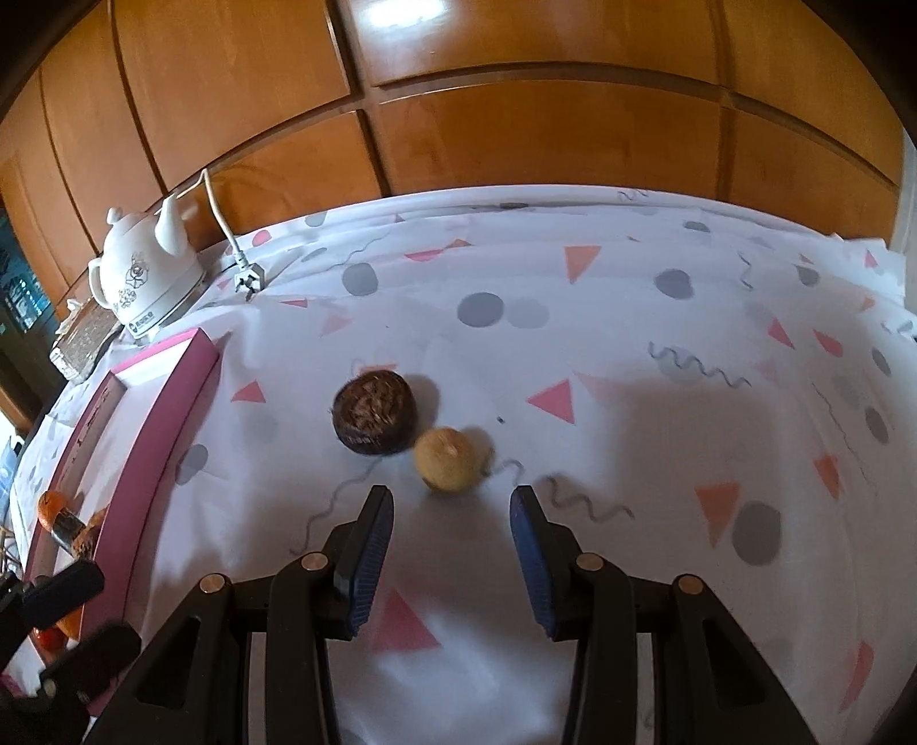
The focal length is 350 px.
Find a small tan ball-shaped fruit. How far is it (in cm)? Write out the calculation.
Pixel: (444, 454)
Edges: (446, 427), (446, 491)
Size in the image = 491 - 427 = 64 px
Physical size ≈ 2.5 cm
Distance from the camera = focal length · physical size / size in the image = 350 · 2.5 / 64 = 13.7 cm
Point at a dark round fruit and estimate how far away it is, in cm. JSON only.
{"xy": [373, 412], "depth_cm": 15.5}
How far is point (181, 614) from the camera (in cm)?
4.9
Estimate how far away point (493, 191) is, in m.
0.31
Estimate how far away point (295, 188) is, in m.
0.35
